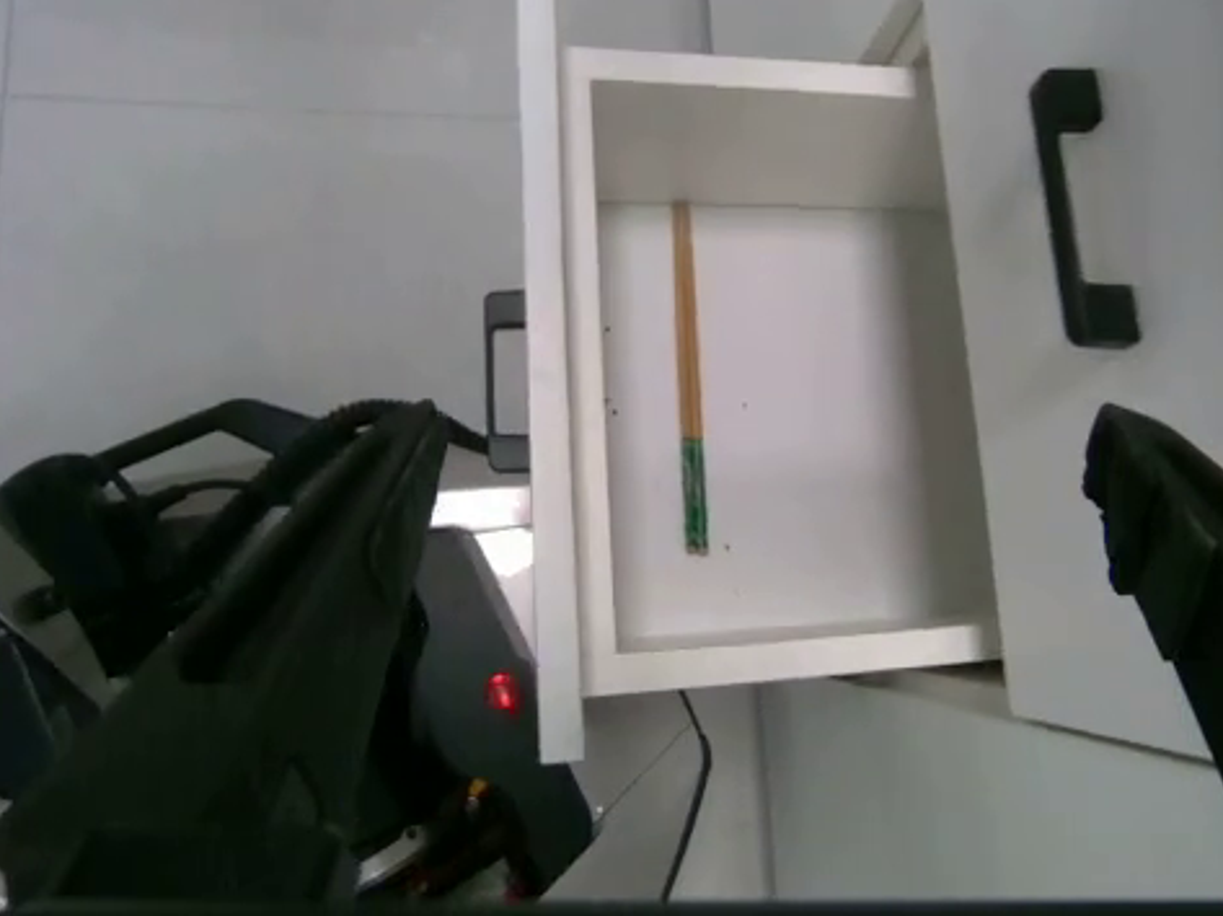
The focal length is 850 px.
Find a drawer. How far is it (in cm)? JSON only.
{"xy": [839, 583], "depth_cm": 50.3}
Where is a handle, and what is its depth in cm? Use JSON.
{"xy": [1097, 304], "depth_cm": 27.6}
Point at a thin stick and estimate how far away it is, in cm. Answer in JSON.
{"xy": [696, 516], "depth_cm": 50.8}
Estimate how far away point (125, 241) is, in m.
0.843
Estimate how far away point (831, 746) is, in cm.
60.0
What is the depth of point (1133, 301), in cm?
27.1
